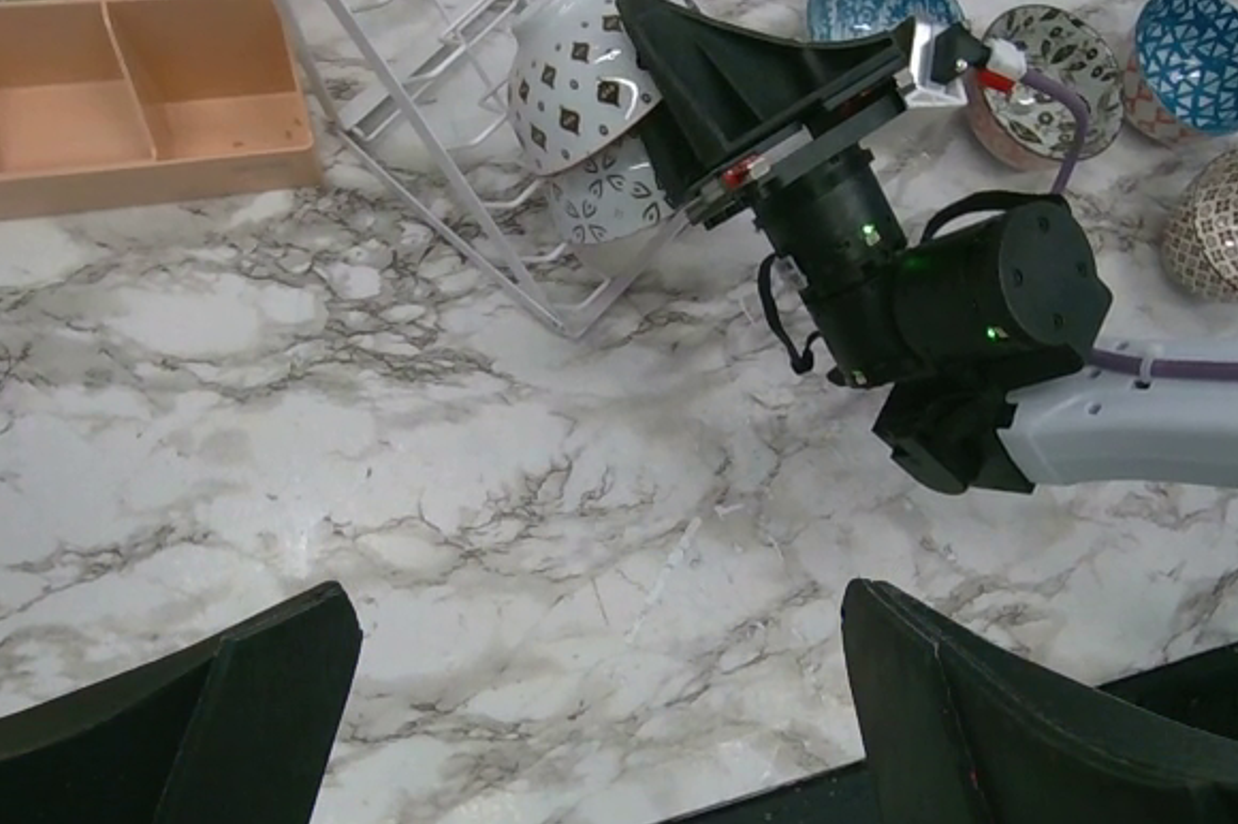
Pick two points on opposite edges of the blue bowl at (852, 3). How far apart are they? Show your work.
Real span ≈ 10.6 cm
Edge pixels: (807, 6), (959, 6)
Span in pixels = 959 - 807 = 152 px
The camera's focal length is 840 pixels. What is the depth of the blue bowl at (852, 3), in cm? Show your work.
Distance from the camera = focal length * real span / span in pixels = 840 * 10.6 / 152 = 58.6 cm
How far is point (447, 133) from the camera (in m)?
0.53
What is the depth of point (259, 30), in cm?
45.5
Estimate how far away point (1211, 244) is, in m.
0.58
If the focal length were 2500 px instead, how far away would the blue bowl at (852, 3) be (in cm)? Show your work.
Distance from the camera = focal length * real span / span in pixels = 2500 * 10.6 / 152 = 174.3 cm
